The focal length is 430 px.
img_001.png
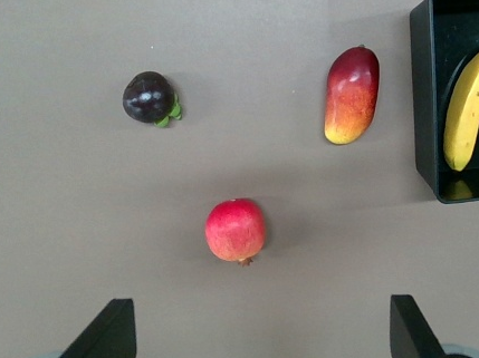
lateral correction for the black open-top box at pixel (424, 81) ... right: 16.5 cm
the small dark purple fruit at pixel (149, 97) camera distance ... 49.9 cm
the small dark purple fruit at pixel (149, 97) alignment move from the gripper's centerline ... left: 15.6 cm; up: 8.5 cm
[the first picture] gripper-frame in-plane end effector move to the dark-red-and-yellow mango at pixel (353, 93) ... right: 8.2 cm; up: 9.0 cm
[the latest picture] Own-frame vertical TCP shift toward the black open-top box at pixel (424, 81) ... up
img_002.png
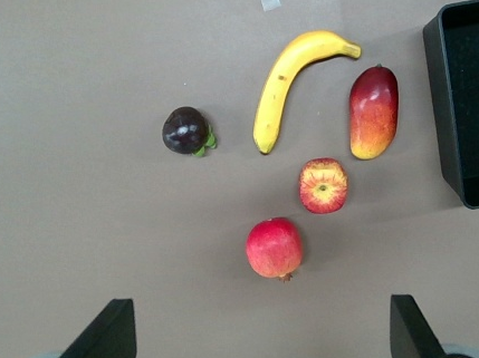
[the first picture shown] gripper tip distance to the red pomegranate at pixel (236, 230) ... 36.6 cm
